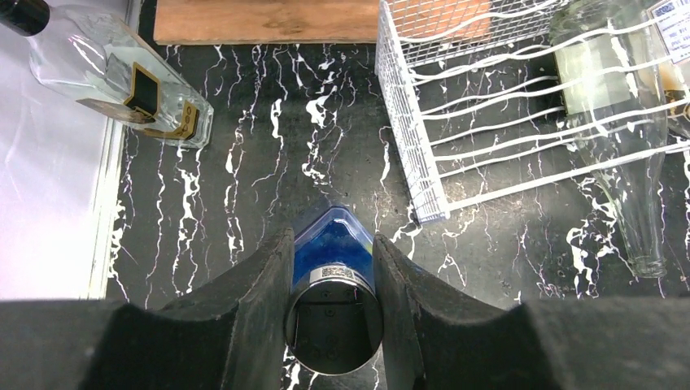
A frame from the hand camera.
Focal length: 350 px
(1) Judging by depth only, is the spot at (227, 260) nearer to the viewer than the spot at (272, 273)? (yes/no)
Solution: no
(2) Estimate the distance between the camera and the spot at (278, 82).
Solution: ~459 millimeters
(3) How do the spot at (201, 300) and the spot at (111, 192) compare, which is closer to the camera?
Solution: the spot at (201, 300)
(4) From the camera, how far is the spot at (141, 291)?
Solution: ~438 millimeters
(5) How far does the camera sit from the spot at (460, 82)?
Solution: ~440 millimeters
